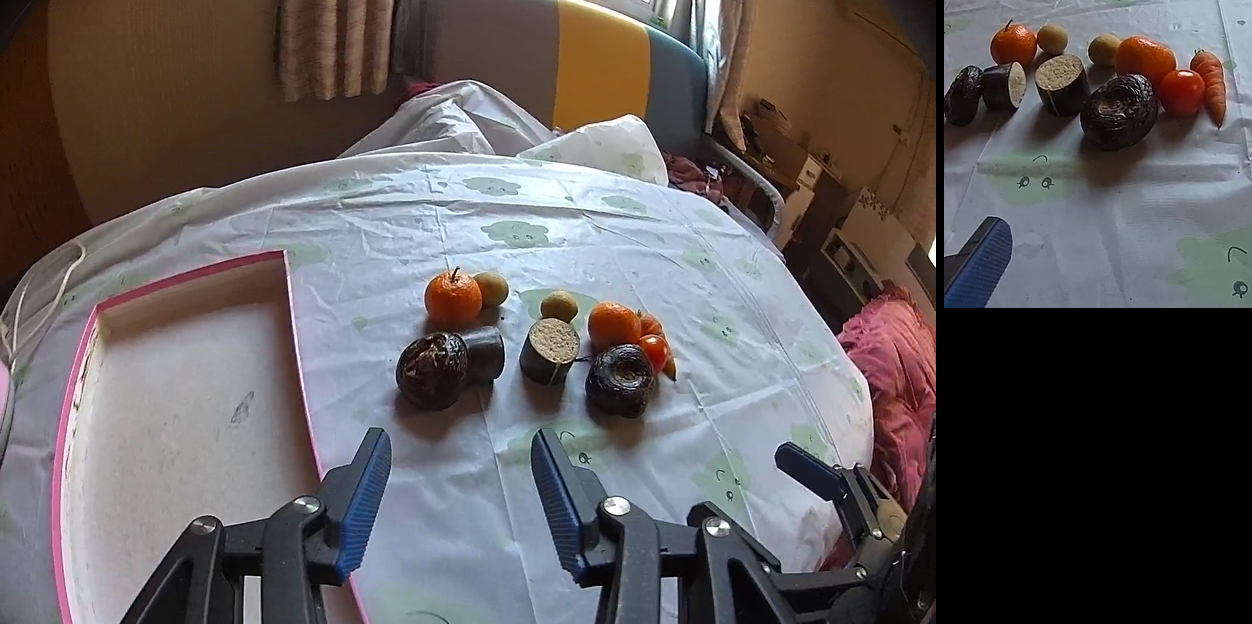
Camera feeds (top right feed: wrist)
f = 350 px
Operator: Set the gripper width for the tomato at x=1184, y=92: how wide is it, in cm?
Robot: 2.8 cm
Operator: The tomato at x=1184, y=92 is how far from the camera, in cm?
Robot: 19.9 cm
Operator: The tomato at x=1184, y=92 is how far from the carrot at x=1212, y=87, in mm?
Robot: 25 mm
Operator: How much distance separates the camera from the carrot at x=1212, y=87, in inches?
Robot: 8.4 in
